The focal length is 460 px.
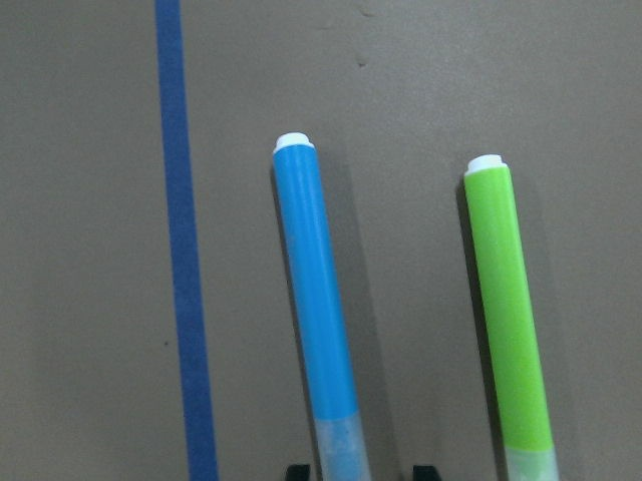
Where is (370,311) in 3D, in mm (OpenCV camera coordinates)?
(18, 26, 164)

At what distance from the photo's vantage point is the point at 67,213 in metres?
0.174

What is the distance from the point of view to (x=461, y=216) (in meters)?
0.168

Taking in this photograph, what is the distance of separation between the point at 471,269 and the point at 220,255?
0.091 m

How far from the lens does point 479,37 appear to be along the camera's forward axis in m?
0.179

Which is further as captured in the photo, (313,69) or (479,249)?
(313,69)

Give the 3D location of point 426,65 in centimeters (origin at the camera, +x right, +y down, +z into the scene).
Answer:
(4.1, -6.7, 17.8)

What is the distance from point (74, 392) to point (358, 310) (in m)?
0.105

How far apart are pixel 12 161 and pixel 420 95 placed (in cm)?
15.8

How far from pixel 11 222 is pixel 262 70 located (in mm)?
111

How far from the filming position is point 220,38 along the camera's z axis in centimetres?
18.2

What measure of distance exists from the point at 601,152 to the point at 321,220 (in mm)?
108

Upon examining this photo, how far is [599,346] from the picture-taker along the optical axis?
162 millimetres

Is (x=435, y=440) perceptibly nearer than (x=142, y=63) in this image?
Yes

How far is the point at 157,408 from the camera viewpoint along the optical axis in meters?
0.162

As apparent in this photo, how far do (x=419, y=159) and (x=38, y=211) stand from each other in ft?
0.473

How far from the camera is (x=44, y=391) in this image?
0.164 metres

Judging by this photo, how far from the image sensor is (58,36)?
0.605ft

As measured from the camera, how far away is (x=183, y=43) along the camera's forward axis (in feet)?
0.598

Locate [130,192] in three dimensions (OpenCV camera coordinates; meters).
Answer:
(-0.072, -0.017, 0.174)
